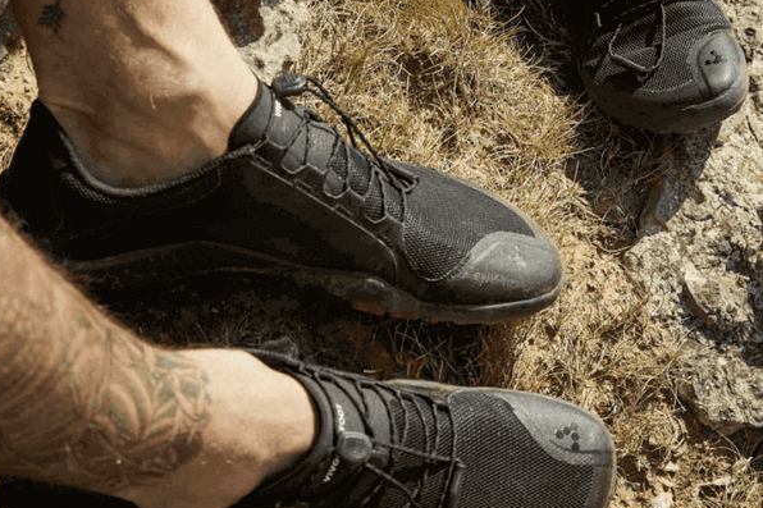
The black trail running shoe seen at <403, 493> and the shoe toe cap seen at <508, 269>: distance? Write numbers in words.
Answer: Five inches
Estimate the distance between the camera and the shoe toe cap seen at <508, 269>. Write numbers in words.
Answer: Twenty-one inches
